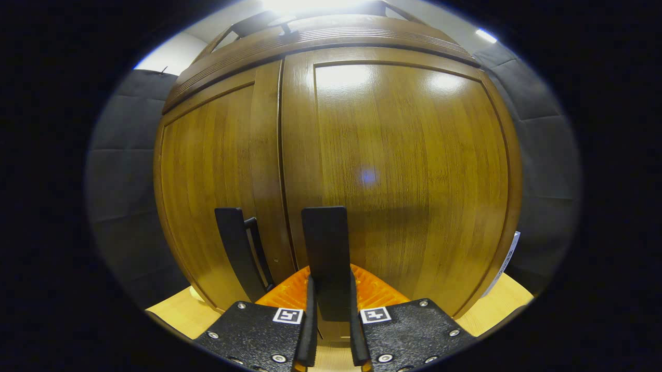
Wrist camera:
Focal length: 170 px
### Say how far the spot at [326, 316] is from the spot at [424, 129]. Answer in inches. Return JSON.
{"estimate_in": 8}

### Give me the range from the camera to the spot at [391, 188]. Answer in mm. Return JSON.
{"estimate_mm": 139}

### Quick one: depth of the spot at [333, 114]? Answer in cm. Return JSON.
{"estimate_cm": 14}

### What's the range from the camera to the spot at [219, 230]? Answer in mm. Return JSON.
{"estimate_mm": 125}

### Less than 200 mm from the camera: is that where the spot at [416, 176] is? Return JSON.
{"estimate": true}

